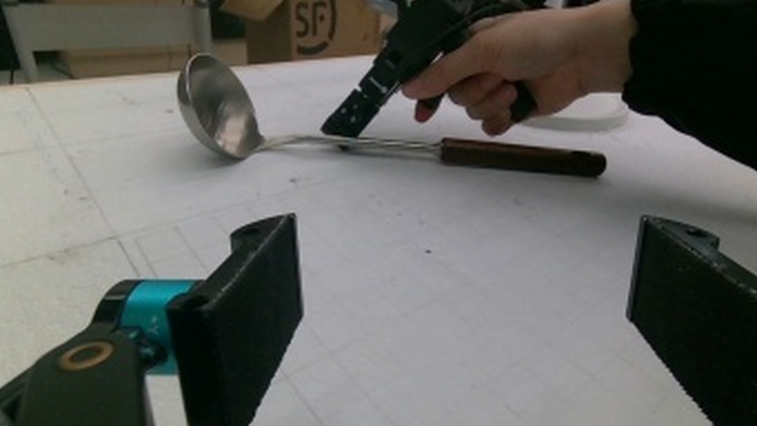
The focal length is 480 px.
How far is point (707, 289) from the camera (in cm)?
8.4
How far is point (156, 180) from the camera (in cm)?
29.1
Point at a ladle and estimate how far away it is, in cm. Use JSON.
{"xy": [214, 103], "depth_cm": 33.9}
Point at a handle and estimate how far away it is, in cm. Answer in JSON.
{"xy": [462, 151], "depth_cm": 35.2}
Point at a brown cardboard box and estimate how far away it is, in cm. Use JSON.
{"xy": [307, 25], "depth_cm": 176.8}
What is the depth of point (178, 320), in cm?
6.8
